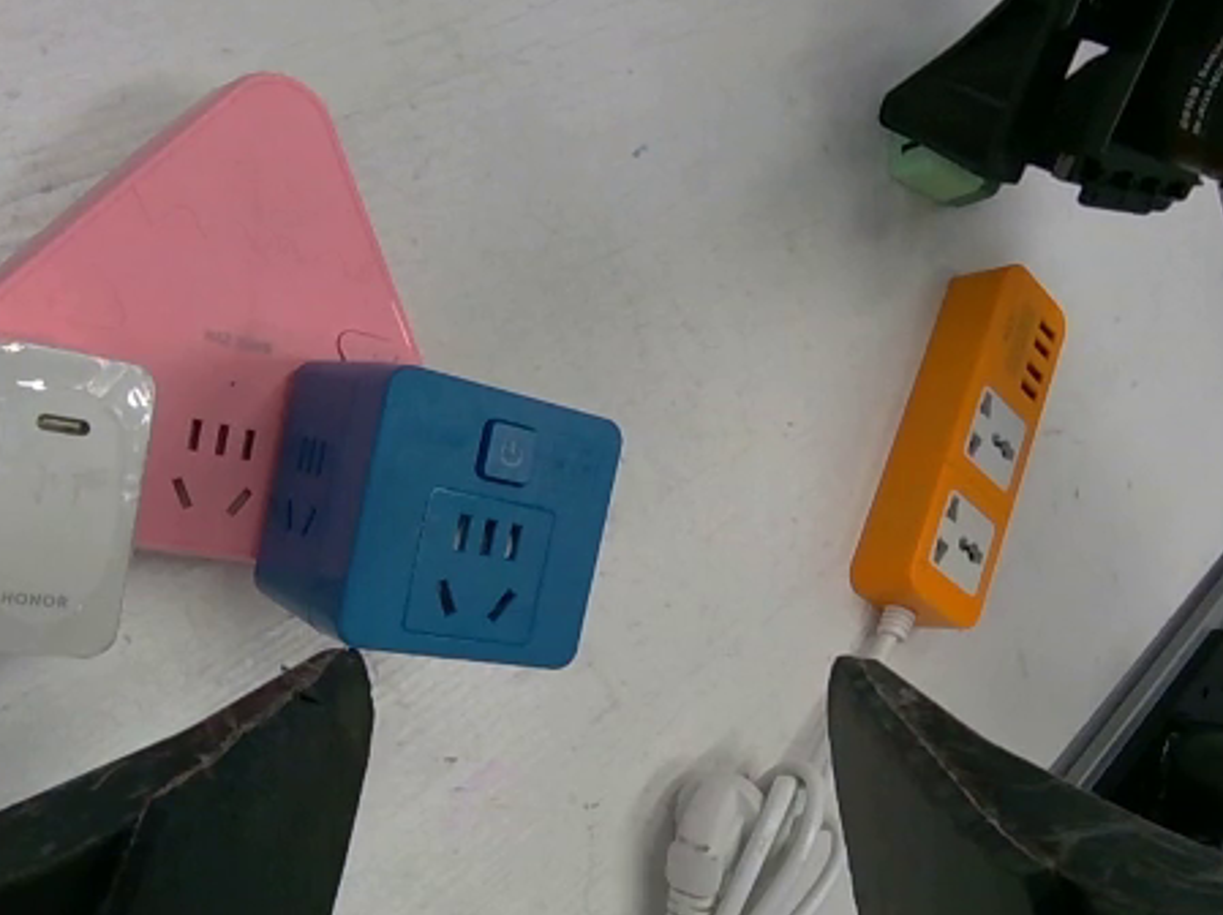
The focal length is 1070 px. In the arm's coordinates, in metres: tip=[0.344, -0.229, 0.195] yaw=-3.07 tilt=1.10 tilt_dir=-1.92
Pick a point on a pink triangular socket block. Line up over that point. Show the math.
Pink triangular socket block: pixel (221, 265)
Spot straight below the gripper: (218, 655)
Offset right in the image ≈ -0.016 m
Offset up in the image ≈ 0.091 m
Image right, in the arm's axes = (cos(yaw), sin(yaw)) = (cos(-3.07), sin(-3.07)) = (-0.997, -0.072)
Image up, in the arm's axes = (-sin(yaw), cos(yaw)) = (0.072, -0.997)
Move = offset right × image right + offset up × image up = -0.016 × (-0.997, -0.072) + 0.091 × (0.072, -0.997) = (0.023, -0.090) m
New position = tip + move = (0.344, -0.229) + (0.023, -0.090) = (0.367, -0.319) m
Distance to move = √(0.023² + (-0.090)²) = 0.093 m
Lined up before moving (within 0.02 m)? 0.093 ≥ 0.02, so no
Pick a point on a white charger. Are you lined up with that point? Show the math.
White charger: pixel (44, 469)
Spot straight below the gripper: (218, 655)
Offset right in the image ≈ -0.056 m
Offset up in the image ≈ 0.034 m
Image right, in the arm's axes = (cos(yaw), sin(yaw)) = (cos(-3.07), sin(-3.07)) = (-0.997, -0.072)
Image up, in the arm's axes = (-sin(yaw), cos(yaw)) = (0.072, -0.997)
Move = offset right × image right + offset up × image up = -0.056 × (-0.997, -0.072) + 0.034 × (0.072, -0.997) = (0.058, -0.030) m
New position = tip + move = (0.344, -0.229) + (0.058, -0.030) = (0.402, -0.259) m
Distance to move = √(0.058² + (-0.030)²) = 0.065 m
Lined up (within 0.02 m)? 0.065 ≥ 0.02, so no
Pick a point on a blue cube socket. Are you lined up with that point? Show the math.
Blue cube socket: pixel (439, 502)
Spot straight below the gripper: (218, 655)
Offset right in the image ≈ 0.015 m
Offset up in the image ≈ 0.033 m
Image right, in the arm's axes = (cos(yaw), sin(yaw)) = (cos(-3.07), sin(-3.07)) = (-0.997, -0.072)
Image up, in the arm's axes = (-sin(yaw), cos(yaw)) = (0.072, -0.997)
Move = offset right × image right + offset up × image up = 0.015 × (-0.997, -0.072) + 0.033 × (0.072, -0.997) = (-0.013, -0.034) m
New position = tip + move = (0.344, -0.229) + (-0.013, -0.034) = (0.331, -0.263) m
Distance to move = √((-0.013)² + (-0.034)²) = 0.036 m
Lined up (within 0.02 m)? 0.036 ≥ 0.02, so no
